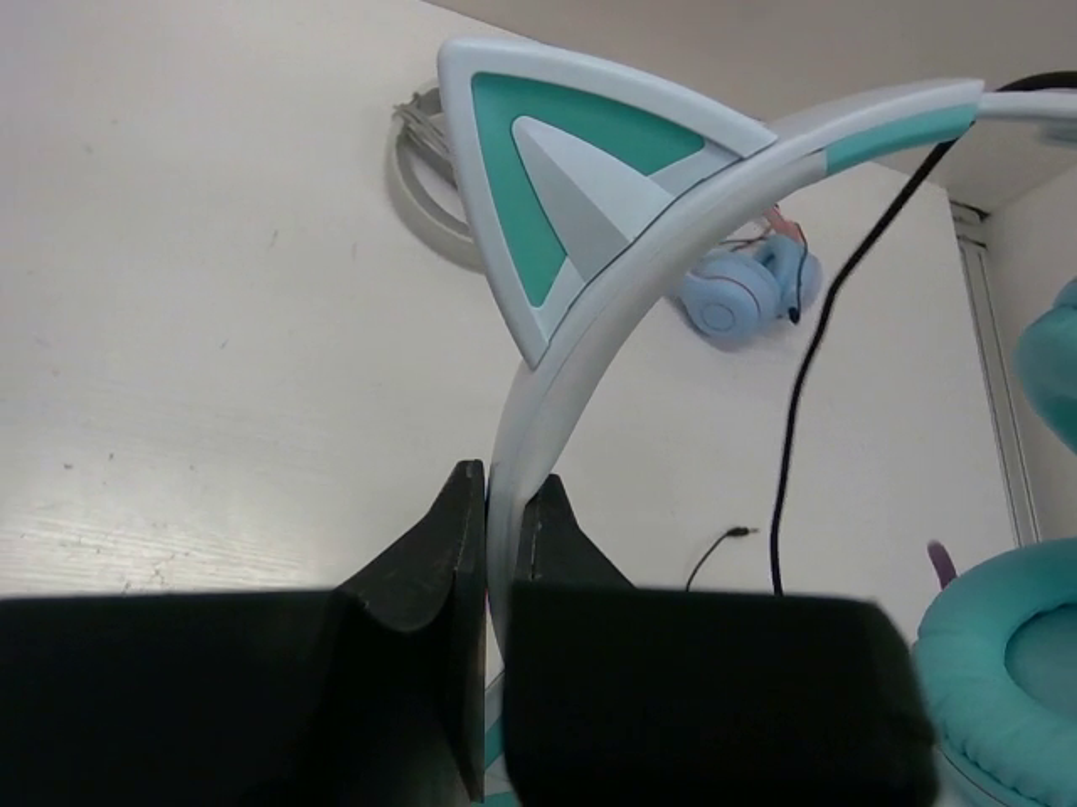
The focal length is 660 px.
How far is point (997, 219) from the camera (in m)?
0.898
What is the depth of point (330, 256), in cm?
55.2
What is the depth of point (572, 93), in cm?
9.8
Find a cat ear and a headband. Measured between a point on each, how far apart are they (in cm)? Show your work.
Cat ear: pixel (564, 185), depth ≈ 10.3 cm
Headband: pixel (556, 387), depth ≈ 11.3 cm
Gap across the image ≈ 3.1 cm
Depth gap = 11.3 − 10.3 = 1.0 cm
Total distance = √(gap across the image² + depth gap²) = √(3.1² + 1.0²) = 3.3 cm
